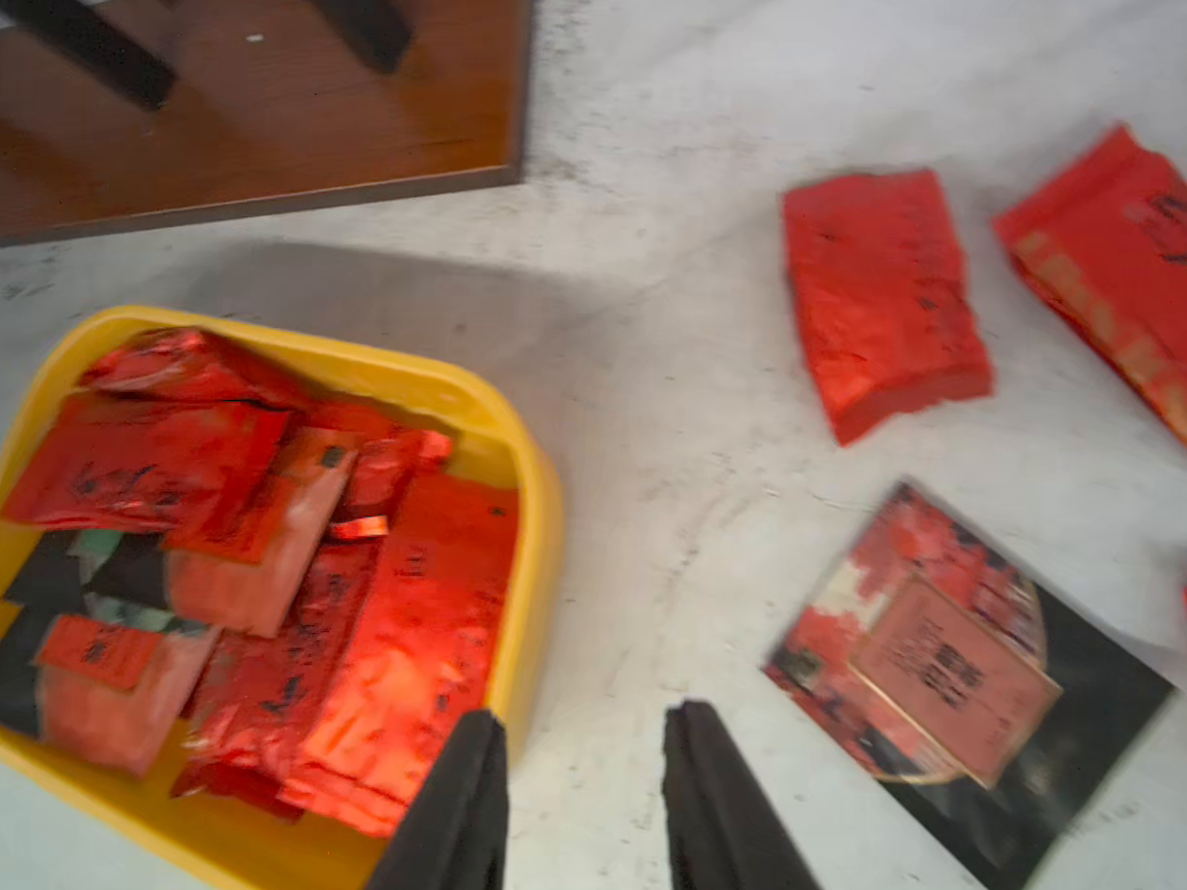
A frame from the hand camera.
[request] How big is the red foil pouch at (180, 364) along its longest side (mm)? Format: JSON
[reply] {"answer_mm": 83}
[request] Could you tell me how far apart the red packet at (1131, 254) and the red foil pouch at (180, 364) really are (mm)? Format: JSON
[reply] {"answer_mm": 342}
